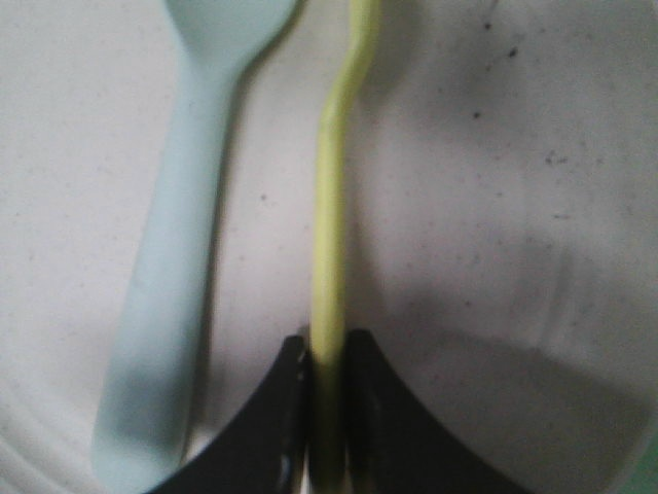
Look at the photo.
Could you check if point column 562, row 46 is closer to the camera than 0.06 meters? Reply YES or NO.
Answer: NO.
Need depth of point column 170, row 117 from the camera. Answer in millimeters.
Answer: 119 millimeters.
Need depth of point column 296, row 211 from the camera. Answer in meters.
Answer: 0.119 meters.
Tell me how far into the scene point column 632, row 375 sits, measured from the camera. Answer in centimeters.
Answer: 10.3 centimeters.
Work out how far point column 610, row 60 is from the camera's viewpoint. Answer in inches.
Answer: 4.1 inches.
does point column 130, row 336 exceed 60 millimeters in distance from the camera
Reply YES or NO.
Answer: YES.
